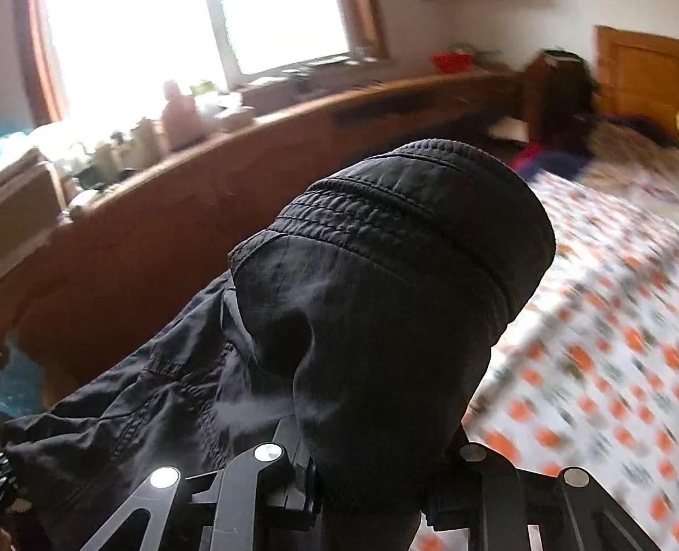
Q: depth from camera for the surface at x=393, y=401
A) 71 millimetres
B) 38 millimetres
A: A
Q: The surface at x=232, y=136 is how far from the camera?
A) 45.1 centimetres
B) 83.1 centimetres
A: B
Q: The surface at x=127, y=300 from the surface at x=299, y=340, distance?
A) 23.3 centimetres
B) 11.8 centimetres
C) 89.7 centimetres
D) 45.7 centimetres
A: C
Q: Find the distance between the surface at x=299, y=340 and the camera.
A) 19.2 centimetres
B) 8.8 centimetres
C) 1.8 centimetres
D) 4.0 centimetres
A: B
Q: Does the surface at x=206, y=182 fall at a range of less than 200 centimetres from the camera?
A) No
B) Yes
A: B
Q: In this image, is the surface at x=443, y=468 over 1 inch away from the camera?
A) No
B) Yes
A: B
